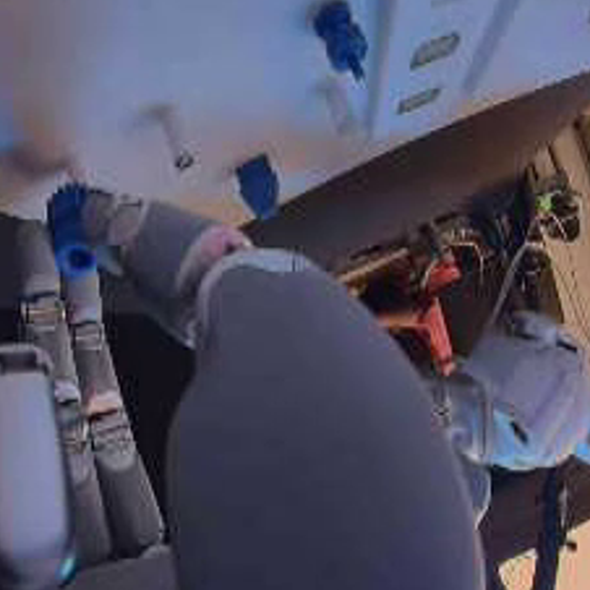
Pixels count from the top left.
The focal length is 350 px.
Query: i need the depth for the surface at (x=61, y=71)
[centimetres]
Result: 8.0
Query: Next, the distance between the surface at (x=332, y=79) and the surface at (x=272, y=61). [centimetres]
Result: 3.8
Query: Is it the surface at (x=272, y=61) or the surface at (x=181, y=50) that's closer to the camera?
Result: surface at (x=181, y=50)
Query: Which of these two is further from the camera: the surface at (x=155, y=134), the surface at (x=332, y=79)?
Result: surface at (x=332, y=79)
Query: How much distance separates the camera from the surface at (x=264, y=118)? [centimetres]
Result: 15.9
Query: At what distance from the camera does the surface at (x=317, y=58) appear? [centimetres]
Result: 13.6
